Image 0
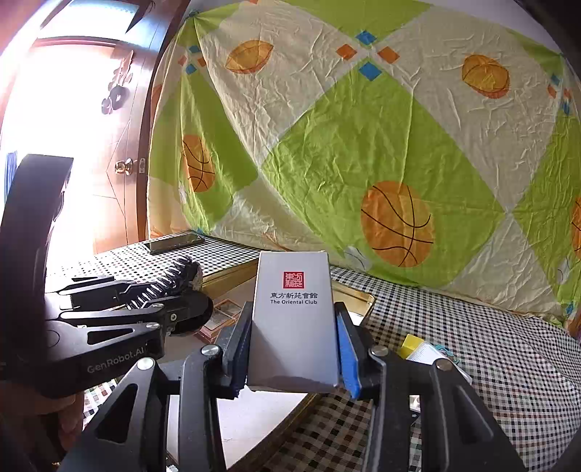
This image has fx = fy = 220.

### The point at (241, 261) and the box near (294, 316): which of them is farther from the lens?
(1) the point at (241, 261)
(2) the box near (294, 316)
1

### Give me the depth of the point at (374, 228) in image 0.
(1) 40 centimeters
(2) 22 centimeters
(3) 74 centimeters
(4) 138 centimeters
1

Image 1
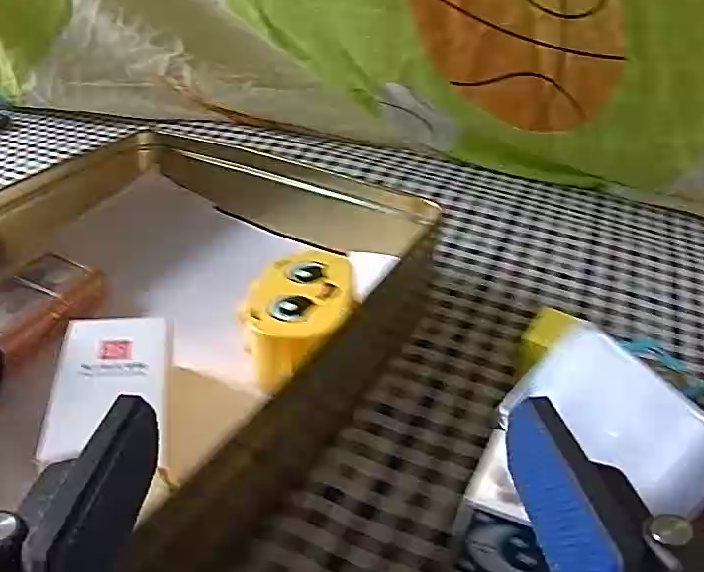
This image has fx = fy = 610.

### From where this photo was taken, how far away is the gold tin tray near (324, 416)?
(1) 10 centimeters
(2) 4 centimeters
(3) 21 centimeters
3

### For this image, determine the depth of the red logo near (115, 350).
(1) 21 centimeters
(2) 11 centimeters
1

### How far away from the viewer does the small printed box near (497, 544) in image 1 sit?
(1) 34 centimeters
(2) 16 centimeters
2

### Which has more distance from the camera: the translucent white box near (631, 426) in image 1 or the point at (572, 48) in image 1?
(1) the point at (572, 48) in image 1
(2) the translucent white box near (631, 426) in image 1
1

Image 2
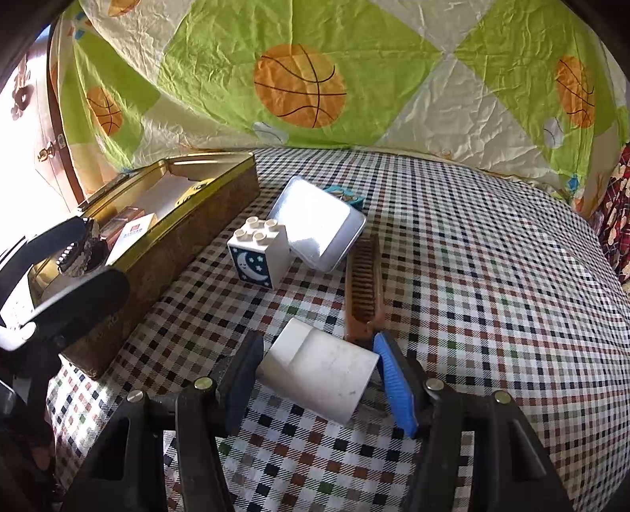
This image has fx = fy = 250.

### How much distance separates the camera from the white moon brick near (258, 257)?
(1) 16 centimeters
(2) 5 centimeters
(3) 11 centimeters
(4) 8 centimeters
1

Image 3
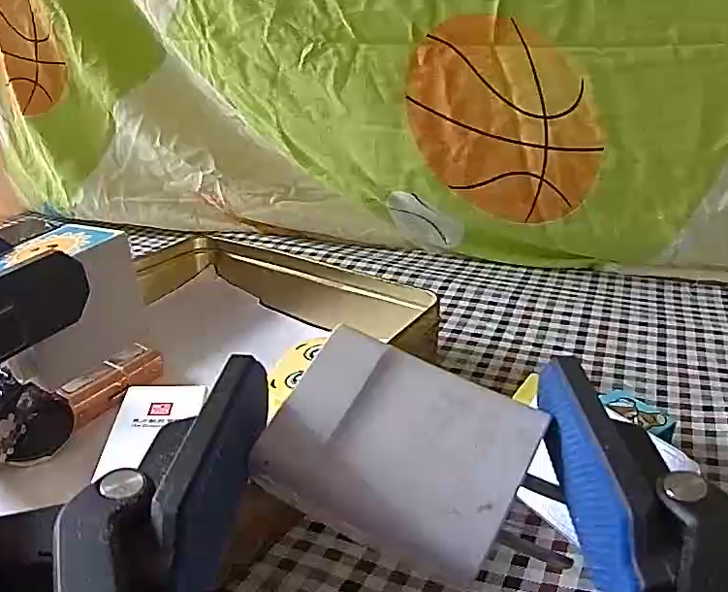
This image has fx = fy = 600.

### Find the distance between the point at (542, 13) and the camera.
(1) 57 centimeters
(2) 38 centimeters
2

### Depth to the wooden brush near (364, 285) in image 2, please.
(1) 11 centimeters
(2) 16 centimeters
2

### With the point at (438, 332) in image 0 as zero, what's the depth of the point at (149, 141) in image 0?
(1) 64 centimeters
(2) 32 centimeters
2

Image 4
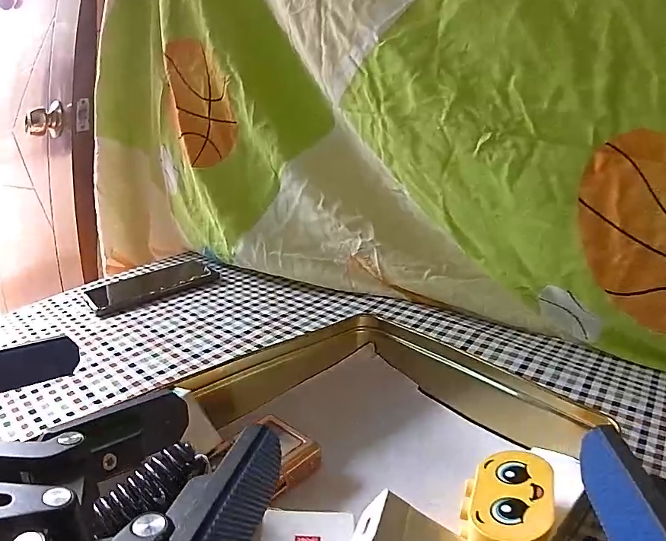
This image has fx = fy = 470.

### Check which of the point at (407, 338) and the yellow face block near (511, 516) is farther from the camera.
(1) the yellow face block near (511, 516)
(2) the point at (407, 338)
2

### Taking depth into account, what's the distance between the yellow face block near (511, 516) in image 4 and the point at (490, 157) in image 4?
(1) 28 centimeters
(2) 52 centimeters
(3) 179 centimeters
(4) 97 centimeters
1

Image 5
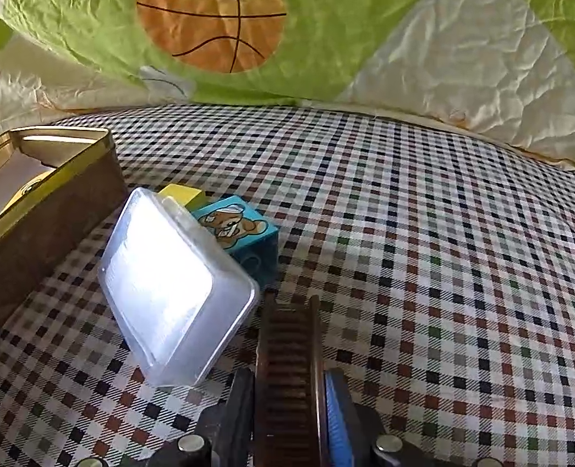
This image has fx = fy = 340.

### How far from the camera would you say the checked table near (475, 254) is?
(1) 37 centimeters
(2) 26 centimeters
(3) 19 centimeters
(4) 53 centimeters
3

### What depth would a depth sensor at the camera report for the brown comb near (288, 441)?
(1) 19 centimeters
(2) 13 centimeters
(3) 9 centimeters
3

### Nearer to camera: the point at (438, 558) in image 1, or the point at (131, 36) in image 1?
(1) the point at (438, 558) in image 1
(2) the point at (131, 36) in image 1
1

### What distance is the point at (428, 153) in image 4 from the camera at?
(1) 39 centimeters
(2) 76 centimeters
1

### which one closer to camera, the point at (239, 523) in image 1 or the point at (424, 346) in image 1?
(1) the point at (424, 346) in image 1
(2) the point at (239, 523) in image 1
2

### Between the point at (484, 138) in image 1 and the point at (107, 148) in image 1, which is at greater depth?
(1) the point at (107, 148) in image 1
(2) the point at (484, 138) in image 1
2

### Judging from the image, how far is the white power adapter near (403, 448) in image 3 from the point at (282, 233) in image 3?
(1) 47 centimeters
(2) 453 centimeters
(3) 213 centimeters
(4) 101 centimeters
1

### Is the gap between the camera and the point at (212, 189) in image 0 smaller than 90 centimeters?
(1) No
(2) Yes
2

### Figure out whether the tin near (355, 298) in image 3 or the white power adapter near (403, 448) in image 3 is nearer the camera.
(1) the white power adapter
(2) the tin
1

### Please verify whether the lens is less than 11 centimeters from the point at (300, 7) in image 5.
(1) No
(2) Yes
1

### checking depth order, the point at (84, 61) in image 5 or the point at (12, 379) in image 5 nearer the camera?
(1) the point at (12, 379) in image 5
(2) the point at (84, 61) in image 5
1

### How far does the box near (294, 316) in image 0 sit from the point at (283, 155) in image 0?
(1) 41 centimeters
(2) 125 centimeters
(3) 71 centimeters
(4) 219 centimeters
1

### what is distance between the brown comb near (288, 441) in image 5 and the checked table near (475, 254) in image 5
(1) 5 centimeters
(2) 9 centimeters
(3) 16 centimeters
3

